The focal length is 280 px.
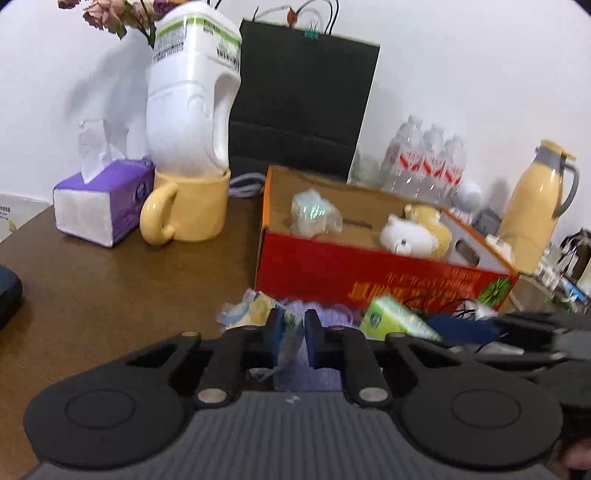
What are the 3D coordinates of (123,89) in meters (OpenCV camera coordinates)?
(-0.401, -0.370, 0.477)

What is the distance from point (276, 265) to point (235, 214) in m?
0.196

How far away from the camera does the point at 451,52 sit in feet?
1.473

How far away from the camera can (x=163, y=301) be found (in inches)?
8.62

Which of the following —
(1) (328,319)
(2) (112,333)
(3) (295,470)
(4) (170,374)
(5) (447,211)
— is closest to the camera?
(3) (295,470)

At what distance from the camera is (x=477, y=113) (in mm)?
520

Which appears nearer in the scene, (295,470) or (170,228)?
(295,470)

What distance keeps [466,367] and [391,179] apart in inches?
22.12

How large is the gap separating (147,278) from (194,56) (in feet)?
0.761

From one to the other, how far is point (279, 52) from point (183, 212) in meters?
0.328

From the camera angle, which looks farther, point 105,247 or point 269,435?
point 105,247

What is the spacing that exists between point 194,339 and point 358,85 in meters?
0.474

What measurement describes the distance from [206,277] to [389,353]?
213 millimetres

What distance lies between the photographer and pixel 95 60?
425mm

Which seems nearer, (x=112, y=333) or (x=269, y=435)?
(x=269, y=435)

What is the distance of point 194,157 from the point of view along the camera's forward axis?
261 mm

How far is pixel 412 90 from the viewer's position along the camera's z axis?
50.6 centimetres

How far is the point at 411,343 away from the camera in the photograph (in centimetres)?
8.5

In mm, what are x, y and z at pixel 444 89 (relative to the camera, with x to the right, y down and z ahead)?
(351, -371, 498)

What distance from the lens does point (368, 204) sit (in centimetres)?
45.1

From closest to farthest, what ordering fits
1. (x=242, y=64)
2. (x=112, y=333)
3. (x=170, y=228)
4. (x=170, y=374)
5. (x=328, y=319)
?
1. (x=170, y=374)
2. (x=112, y=333)
3. (x=328, y=319)
4. (x=170, y=228)
5. (x=242, y=64)

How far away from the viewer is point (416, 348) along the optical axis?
0.084 metres

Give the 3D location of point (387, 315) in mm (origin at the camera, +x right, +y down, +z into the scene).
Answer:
(69, 51, 193)
